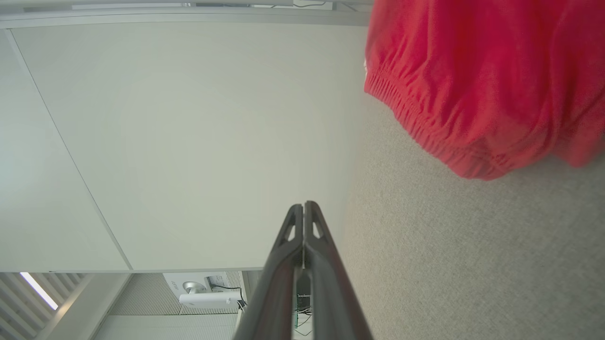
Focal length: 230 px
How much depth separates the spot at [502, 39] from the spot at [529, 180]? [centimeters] About 2.9 centimeters.
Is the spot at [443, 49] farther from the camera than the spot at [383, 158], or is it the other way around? The spot at [383, 158].
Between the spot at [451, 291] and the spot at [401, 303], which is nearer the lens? The spot at [451, 291].
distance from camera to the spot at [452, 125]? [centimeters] About 11.1 centimeters.
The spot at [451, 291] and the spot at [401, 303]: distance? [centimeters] About 10.1 centimeters.
